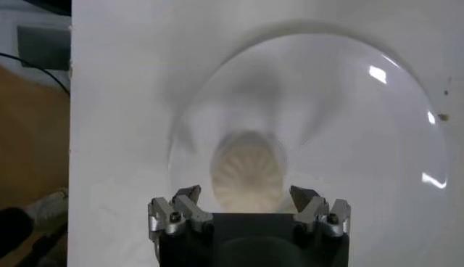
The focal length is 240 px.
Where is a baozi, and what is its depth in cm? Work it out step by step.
Position in the image: (249, 168)
Edges: (211, 172), (282, 172)
Size in the image = 282 - 211 = 71 px
Physical size ~ 8.5 cm
Distance = focal length * physical size / size in the image = 240 * 8.5 / 71 = 28.7 cm
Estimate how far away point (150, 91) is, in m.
0.28
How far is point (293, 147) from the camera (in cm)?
28.4
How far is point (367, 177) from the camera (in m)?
0.29
